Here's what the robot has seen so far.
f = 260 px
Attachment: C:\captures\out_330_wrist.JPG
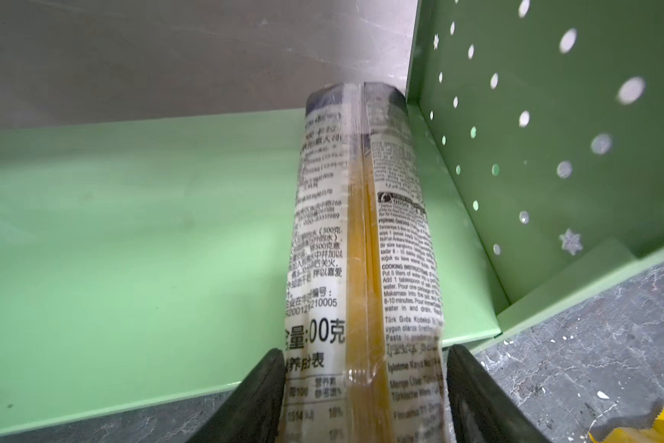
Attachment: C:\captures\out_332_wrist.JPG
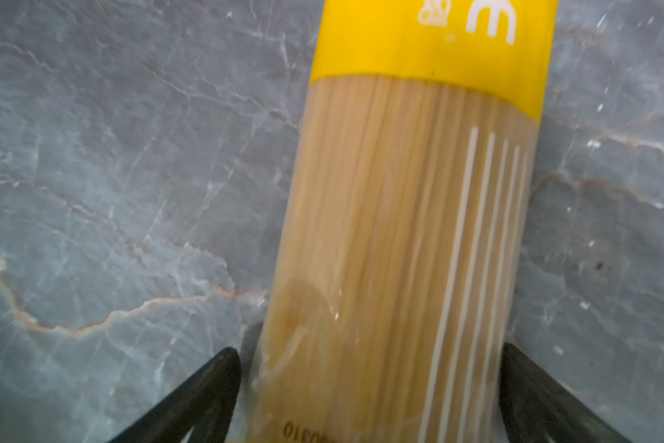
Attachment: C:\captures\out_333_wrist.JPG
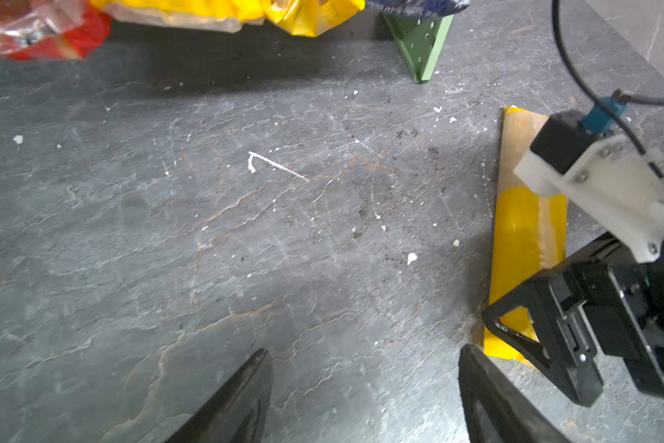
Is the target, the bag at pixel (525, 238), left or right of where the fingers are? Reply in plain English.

To bring the tool in line with the bag at pixel (525, 238), nudge it right.

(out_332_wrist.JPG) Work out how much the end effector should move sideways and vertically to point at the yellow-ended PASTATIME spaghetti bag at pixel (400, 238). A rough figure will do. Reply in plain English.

The sideways and vertical offset from the gripper's axis to the yellow-ended PASTATIME spaghetti bag at pixel (400, 238) is 1cm right and 5cm up.

